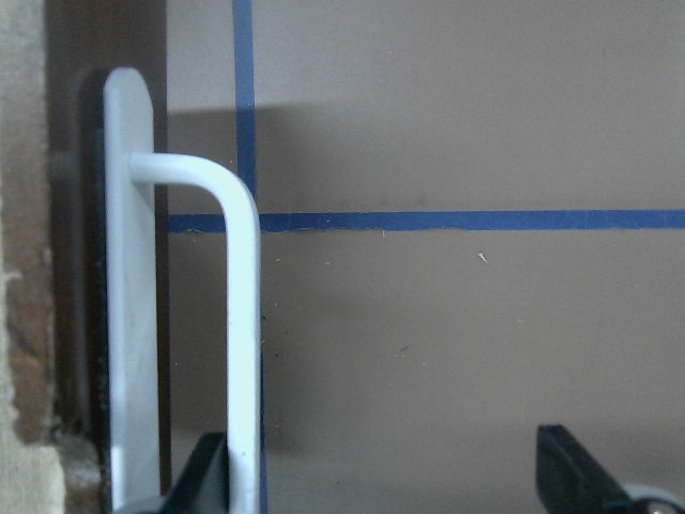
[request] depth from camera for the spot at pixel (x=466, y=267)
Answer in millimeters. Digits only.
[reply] 254
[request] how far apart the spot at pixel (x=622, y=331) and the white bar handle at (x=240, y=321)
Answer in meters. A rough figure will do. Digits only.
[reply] 0.20
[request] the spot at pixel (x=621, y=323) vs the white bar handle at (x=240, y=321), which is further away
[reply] spot at pixel (x=621, y=323)
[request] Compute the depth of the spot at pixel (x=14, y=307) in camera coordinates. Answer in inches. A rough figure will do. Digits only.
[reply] 4
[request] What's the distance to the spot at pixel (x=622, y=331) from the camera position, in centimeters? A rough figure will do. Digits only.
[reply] 25
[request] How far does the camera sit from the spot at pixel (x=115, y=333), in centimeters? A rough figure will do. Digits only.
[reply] 12
